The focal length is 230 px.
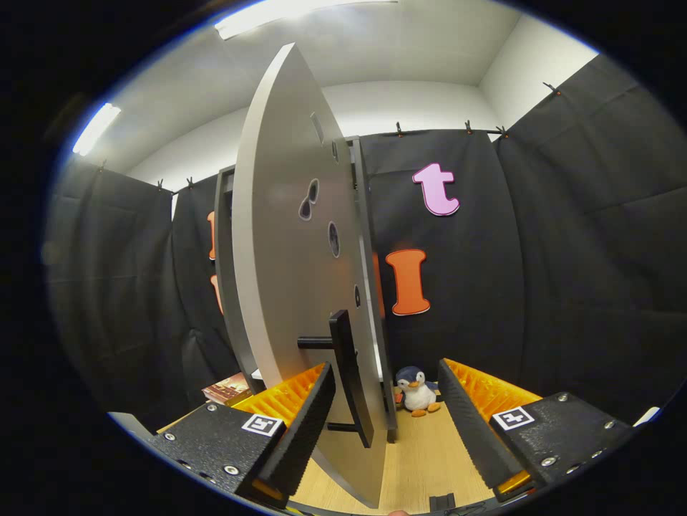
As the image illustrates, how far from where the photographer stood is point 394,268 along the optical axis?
0.860m

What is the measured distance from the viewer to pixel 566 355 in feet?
1.602

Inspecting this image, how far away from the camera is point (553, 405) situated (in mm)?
43

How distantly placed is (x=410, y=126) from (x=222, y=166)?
1.056 m

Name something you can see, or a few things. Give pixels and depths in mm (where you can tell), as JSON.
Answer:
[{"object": "small toy penguin", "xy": [416, 393], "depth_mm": 594}, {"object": "book", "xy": [228, 388], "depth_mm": 697}, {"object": "shoe cabinet door", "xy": [288, 258]}, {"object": "wooden floor", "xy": [421, 459]}]

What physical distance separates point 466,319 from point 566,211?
617mm

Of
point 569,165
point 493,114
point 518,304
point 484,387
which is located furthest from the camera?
point 493,114

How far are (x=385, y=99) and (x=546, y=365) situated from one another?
1735mm

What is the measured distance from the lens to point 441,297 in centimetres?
81.6

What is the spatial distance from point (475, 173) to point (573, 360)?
38.16 inches

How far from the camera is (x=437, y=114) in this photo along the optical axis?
0.973 metres

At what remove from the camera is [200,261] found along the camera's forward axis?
3.359 ft

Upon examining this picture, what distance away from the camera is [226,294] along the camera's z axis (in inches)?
19.74

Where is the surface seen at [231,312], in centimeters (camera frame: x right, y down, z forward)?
(-27.5, 14.2, 50.7)

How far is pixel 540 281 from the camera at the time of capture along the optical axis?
26.43 inches

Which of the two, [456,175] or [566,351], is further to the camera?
[456,175]

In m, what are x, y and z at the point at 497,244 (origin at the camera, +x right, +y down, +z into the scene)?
(0.598, -0.067, 0.781)

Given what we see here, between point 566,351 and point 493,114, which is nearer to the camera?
point 566,351
